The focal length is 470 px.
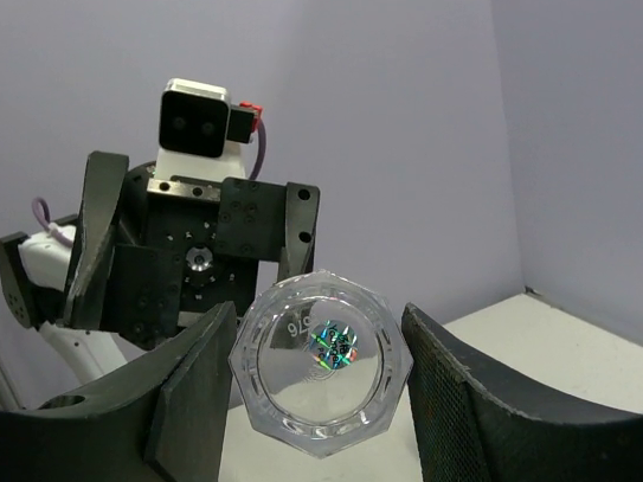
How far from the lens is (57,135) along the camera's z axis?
722 mm

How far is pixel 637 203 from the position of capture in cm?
72.4

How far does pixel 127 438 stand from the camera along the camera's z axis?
0.07m

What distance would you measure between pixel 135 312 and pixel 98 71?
605 millimetres

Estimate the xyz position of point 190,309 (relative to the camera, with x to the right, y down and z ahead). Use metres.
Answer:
(-0.079, 0.041, 0.280)

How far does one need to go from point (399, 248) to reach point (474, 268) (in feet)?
0.64

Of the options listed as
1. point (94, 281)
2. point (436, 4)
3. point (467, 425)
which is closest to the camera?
point (467, 425)

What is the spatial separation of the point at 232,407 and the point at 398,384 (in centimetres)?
82.1

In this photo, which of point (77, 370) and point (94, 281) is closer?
point (94, 281)

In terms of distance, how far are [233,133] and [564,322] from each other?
0.80 m

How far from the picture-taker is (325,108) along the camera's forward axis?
2.762 feet

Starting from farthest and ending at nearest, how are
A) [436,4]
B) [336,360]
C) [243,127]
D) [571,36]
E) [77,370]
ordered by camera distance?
[436,4] > [571,36] > [77,370] > [243,127] > [336,360]

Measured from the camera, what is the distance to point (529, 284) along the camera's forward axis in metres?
1.05

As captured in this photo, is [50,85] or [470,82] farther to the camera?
[470,82]

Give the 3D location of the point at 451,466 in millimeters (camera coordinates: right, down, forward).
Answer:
(26, 46, 93)

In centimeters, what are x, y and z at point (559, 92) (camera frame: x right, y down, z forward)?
(41.5, -25.8, 80.8)

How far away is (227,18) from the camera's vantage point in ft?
2.49

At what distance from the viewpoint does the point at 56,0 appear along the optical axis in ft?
2.24

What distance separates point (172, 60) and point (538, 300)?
0.84 m

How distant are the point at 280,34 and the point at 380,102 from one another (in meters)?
0.22

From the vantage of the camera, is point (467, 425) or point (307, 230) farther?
point (307, 230)

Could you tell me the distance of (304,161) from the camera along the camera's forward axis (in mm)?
853

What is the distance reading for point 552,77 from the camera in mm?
812
